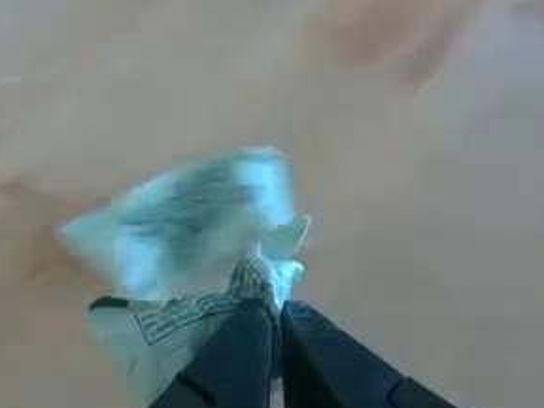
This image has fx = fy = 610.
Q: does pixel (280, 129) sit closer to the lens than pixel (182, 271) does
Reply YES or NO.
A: NO
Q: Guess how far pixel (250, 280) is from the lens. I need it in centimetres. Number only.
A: 14.0
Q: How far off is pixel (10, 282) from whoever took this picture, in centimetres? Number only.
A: 14.0
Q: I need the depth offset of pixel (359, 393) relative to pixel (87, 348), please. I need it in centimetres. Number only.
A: -6.3
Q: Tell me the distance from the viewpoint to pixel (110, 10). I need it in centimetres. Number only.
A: 18.7
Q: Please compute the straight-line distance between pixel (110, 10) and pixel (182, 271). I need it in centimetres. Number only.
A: 9.3
